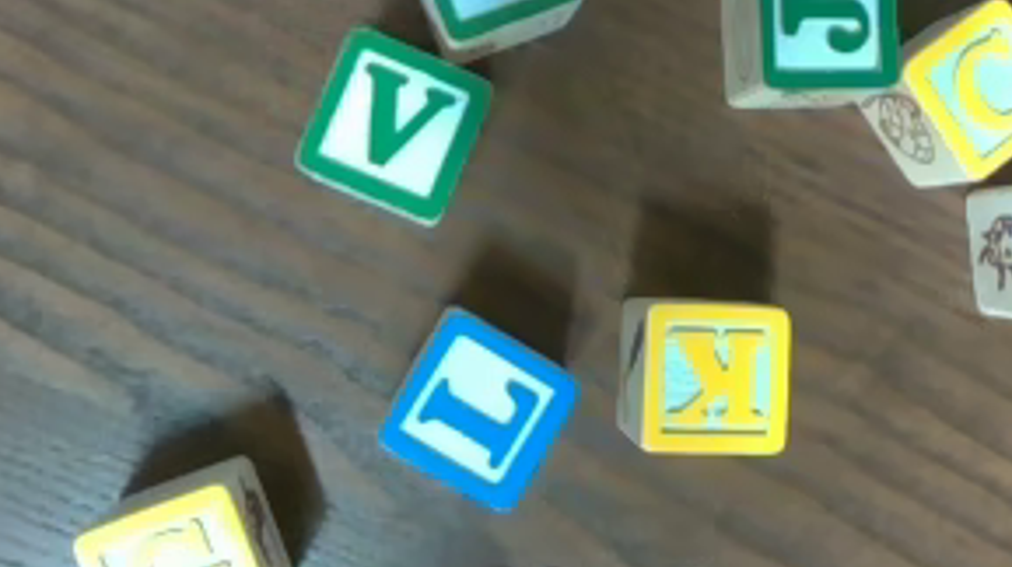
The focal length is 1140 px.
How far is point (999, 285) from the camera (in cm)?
26.1
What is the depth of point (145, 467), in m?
0.241
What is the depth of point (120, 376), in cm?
24.0
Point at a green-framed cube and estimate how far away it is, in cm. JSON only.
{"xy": [397, 124], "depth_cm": 22.1}
